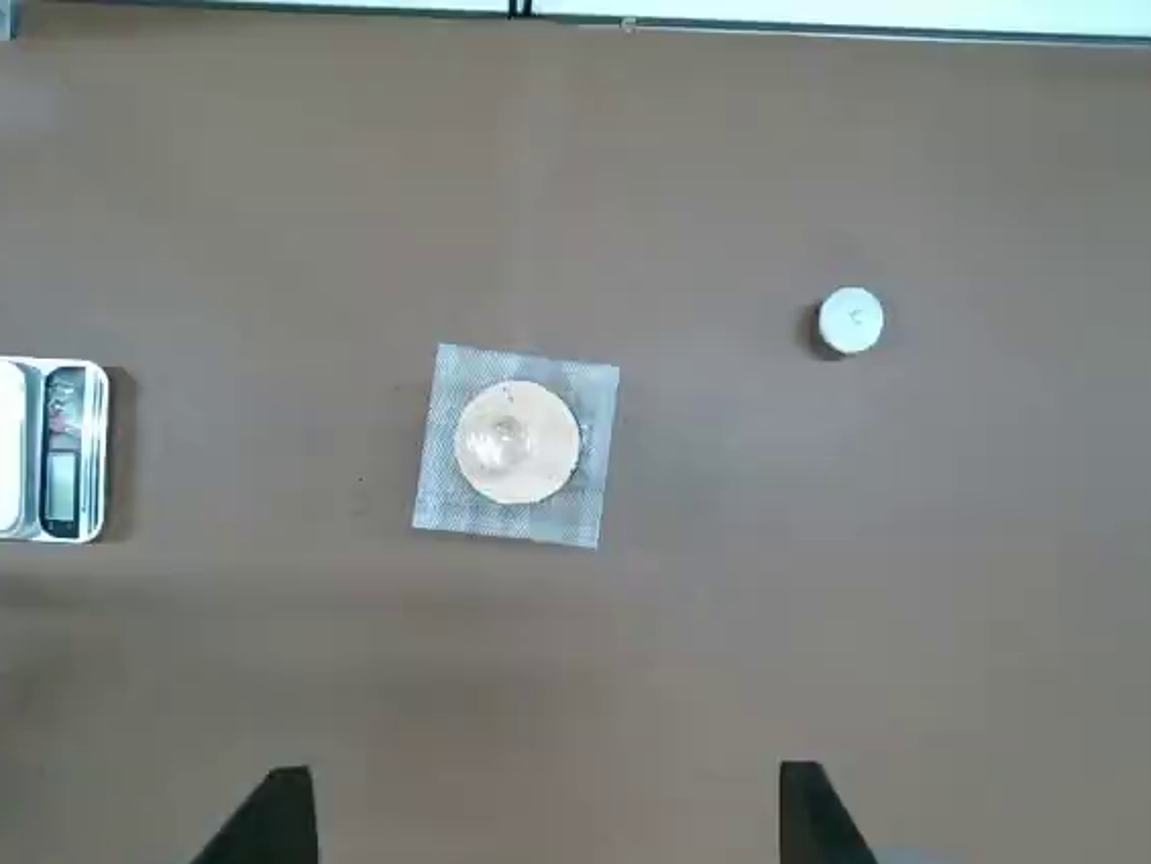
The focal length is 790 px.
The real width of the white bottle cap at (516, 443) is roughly 0.08 meters.
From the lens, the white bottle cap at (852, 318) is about 0.63 meters away.
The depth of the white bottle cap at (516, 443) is 0.53 meters.
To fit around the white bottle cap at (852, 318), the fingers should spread 0.05 meters.
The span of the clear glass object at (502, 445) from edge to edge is 0.04 meters.
